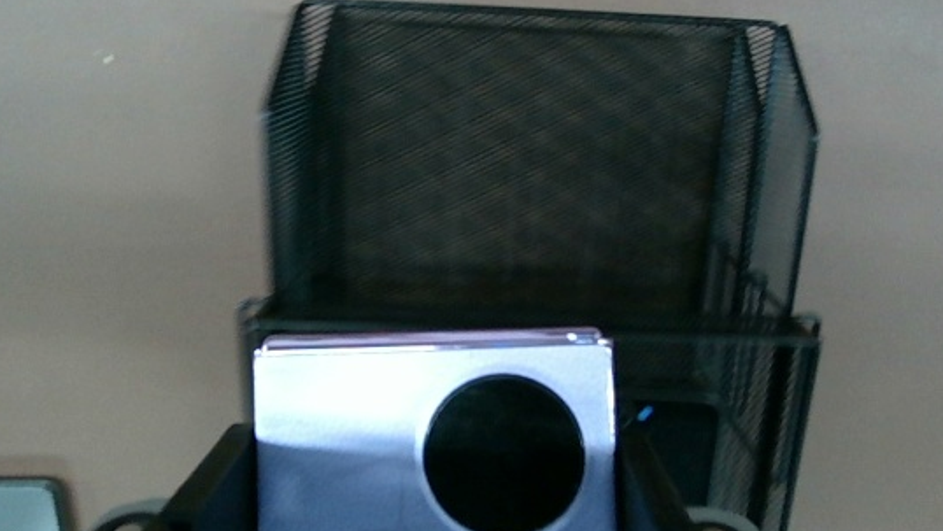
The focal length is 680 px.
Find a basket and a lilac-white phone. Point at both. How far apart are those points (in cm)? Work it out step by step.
Basket: pixel (521, 151), depth ≈ 42.0 cm
Lilac-white phone: pixel (435, 475), depth ≈ 13.6 cm
Difference in the image plane ≈ 9.3 cm
Depth difference = 42.0 - 13.6 = 28.4 cm
Straight-line distance = √(difference in the image plane² + depth difference²) = √(9.3² + 28.4²) = 29.9 cm
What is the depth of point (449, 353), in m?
0.138
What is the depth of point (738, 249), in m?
0.391
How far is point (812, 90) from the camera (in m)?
0.413
